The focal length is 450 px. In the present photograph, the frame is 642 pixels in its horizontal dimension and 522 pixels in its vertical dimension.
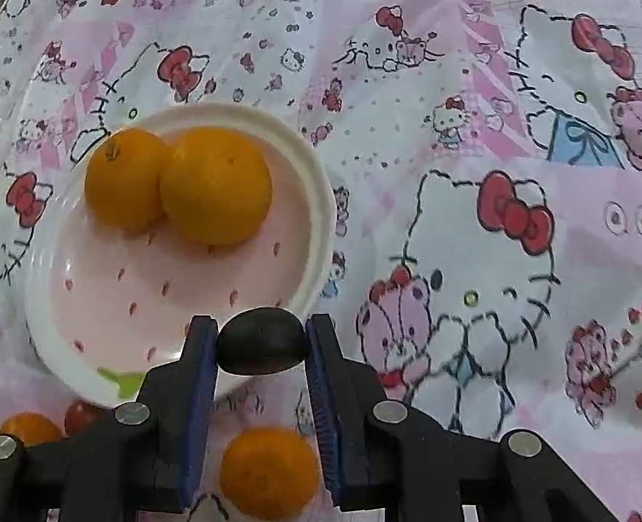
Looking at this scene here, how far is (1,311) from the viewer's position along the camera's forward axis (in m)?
0.253

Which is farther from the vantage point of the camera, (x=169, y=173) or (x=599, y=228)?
(x=169, y=173)

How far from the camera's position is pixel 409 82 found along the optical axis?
26.5 centimetres

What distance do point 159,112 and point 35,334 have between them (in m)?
0.167

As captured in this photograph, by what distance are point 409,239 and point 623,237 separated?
11.6cm

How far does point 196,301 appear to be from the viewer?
9.66 inches

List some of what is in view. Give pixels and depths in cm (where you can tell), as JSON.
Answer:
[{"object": "cartoon-cat patterned cloth", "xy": [604, 39], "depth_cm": 23.4}, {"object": "red cherry tomato", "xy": [80, 416]}, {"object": "small tangerine", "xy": [269, 473], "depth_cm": 17.5}]

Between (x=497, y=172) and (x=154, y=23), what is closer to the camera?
(x=497, y=172)

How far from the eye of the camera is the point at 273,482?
174 millimetres

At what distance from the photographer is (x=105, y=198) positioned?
0.237m

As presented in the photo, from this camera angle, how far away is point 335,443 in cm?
7.7

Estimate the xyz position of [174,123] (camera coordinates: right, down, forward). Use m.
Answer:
(-0.096, -0.091, 0.275)

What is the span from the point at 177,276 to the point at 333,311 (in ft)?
0.317

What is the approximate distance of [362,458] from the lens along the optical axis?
0.237 ft

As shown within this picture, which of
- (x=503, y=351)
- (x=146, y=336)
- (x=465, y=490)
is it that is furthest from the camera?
(x=146, y=336)

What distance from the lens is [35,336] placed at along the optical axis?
8.70 inches

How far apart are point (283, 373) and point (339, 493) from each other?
15.0cm

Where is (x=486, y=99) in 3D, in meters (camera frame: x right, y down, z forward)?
(0.101, -0.092, 0.240)
